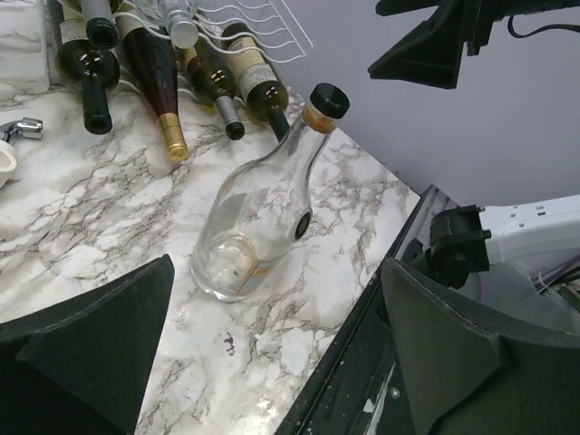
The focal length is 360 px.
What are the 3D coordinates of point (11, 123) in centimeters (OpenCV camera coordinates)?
(-31.5, -11.0, 39.3)

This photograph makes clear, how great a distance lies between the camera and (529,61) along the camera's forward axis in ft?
1.926

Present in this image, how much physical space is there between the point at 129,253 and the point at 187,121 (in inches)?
10.10

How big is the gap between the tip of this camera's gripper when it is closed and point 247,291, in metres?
0.250

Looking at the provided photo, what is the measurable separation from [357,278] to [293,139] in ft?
0.980

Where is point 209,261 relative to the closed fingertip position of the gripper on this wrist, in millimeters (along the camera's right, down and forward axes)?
(-76, 21, 205)

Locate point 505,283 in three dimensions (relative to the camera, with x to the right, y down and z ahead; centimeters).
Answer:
(41.8, 12.0, 69.3)

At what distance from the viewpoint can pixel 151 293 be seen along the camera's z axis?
0.127m

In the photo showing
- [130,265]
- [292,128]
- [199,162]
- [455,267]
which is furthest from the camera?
[199,162]

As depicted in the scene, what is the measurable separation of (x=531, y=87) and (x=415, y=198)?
0.893 ft

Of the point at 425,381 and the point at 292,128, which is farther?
the point at 292,128

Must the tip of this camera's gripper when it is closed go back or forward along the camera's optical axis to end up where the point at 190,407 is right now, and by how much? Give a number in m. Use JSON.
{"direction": "forward", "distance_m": 0.175}

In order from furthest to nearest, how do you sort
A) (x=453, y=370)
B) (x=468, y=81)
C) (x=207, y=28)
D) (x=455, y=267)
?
(x=468, y=81), (x=207, y=28), (x=455, y=267), (x=453, y=370)

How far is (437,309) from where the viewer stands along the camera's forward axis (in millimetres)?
93

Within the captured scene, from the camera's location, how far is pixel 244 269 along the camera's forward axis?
1.125 ft

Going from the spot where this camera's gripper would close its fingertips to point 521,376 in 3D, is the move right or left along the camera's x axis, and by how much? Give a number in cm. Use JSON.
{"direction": "right", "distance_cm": 4.6}

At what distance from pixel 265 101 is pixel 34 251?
0.396 metres

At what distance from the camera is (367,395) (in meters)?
0.411

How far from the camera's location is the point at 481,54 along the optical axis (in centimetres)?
61.8

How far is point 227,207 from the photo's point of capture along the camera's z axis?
1.036 feet

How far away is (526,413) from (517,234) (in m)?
0.427

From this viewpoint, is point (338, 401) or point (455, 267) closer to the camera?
point (338, 401)

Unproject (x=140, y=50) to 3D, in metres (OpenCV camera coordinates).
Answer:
(-0.222, -0.250, 0.513)

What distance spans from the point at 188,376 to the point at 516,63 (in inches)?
27.07

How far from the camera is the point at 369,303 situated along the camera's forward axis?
50.0cm

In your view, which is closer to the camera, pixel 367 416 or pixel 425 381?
pixel 425 381

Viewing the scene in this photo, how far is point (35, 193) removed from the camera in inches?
14.90
